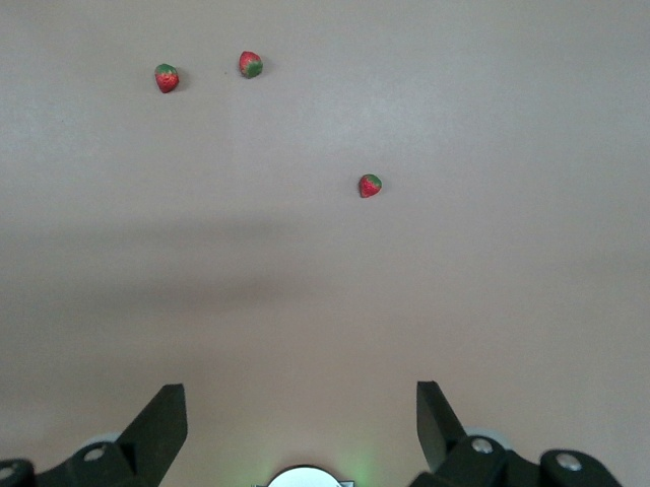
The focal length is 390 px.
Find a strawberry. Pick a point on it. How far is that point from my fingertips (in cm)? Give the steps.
Where the fingertips would meet: at (301, 388), depth ≈ 16.4 cm
Strawberry: at (251, 65), depth ≈ 54.7 cm
Ahead = object depth − fingertip depth = 54.7 − 16.4 = 38.3 cm
Right of the fingertips ≈ -9.6 cm
Down from the fingertips ≈ -31.1 cm
Straight-line distance = √(ahead² + right² + down²) = √(38.3² + (-9.6)² + (-31.1)²) = 50.3 cm
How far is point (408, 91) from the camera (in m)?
0.585
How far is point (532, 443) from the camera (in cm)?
73.4
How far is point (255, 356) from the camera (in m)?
0.665
